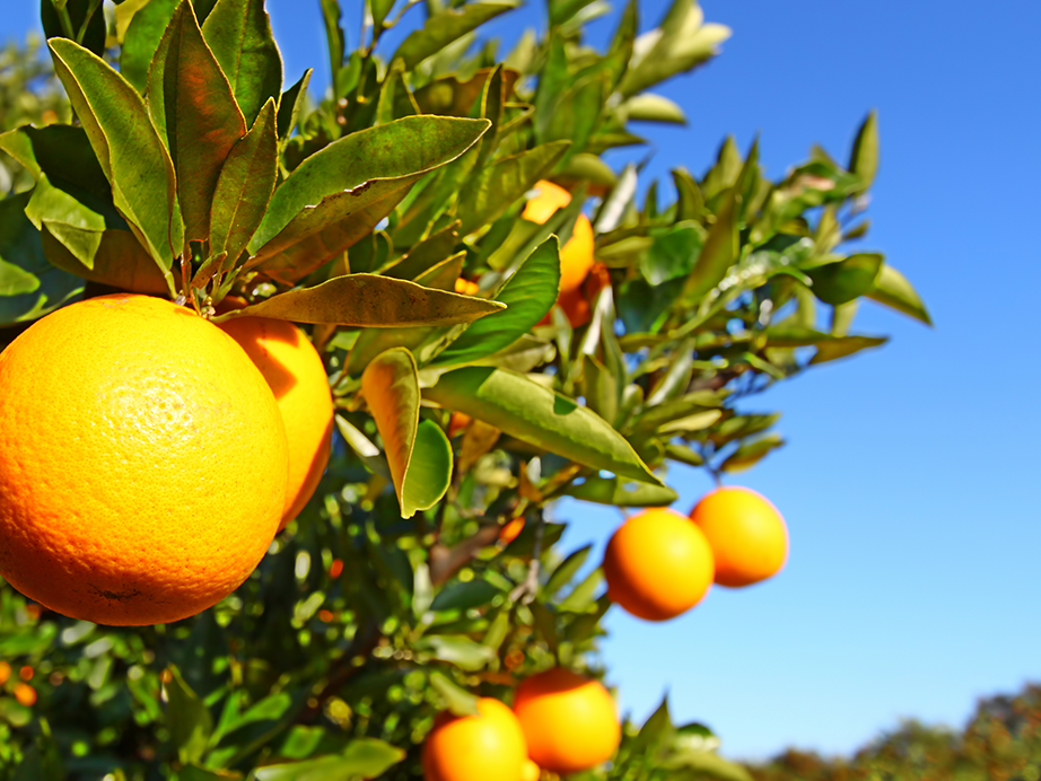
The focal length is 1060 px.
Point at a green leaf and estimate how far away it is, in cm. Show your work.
Position in the image: (370, 303)
Opposite edges: (215, 318), (502, 306)
Span in the image = sqrt((502 - 215)^2 + (318 - 306)^2) = 287 px
Actual span ≈ 7.0 cm
Distance from the camera = focal length * actual span / span in the image = 1060 * 7.0 / 287 = 25.9 cm
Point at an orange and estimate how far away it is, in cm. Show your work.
Position in the image: (124, 463)
Opposite edges: (55, 312), (193, 613)
Span in the image = sqrt((193 - 55)^2 + (613 - 312)^2) = 331 px
Actual span ≈ 7.7 cm
Distance from the camera = focal length * actual span / span in the image = 1060 * 7.7 / 331 = 24.7 cm
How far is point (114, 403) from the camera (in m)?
0.25
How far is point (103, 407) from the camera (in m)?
0.25
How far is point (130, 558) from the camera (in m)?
0.24
